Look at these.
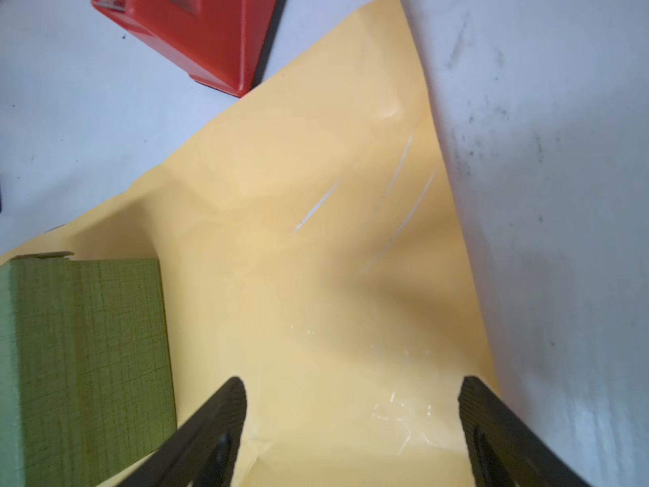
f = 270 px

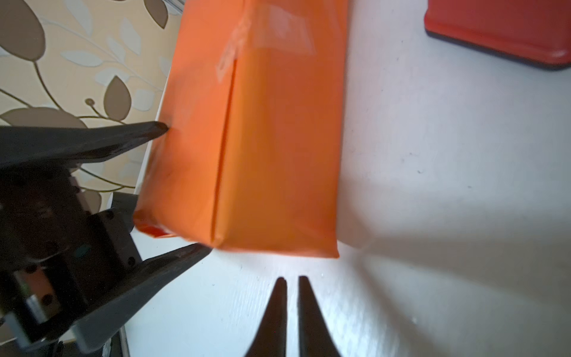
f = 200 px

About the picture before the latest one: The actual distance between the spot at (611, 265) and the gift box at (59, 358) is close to 26.3 centimetres.
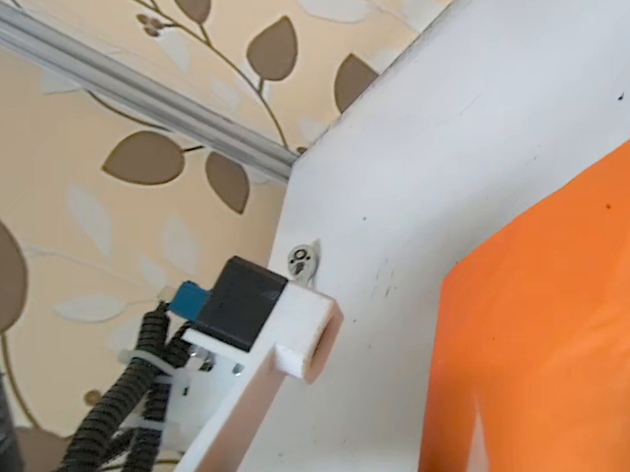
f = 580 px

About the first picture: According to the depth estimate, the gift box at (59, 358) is 16.7 centimetres from the camera.
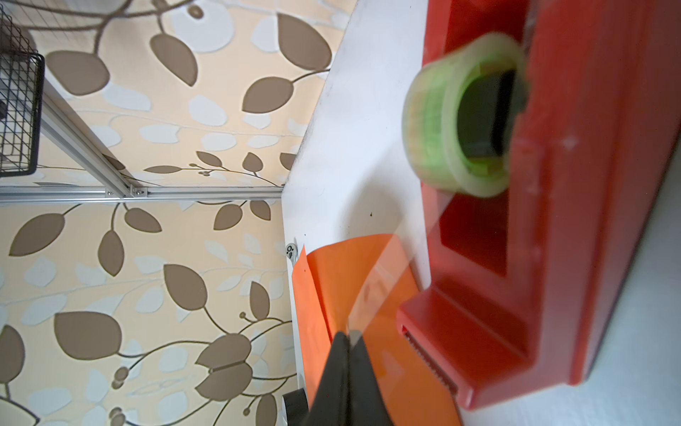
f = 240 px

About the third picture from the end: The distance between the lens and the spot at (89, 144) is 13.6 centimetres.
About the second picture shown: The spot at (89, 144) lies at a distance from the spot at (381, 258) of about 19.6 centimetres.
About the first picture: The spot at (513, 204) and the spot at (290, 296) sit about 12.1 centimetres from each other.
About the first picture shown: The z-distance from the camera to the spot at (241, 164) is 18.3 centimetres.
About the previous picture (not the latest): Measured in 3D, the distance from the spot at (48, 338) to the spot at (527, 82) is 58.6 centimetres.
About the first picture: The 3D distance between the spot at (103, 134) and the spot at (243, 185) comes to 20.1 centimetres.
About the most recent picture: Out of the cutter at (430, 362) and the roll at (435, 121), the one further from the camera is the cutter.
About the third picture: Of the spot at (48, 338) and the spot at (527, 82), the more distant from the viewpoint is the spot at (48, 338).
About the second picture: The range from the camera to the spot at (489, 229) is 7.7 centimetres.
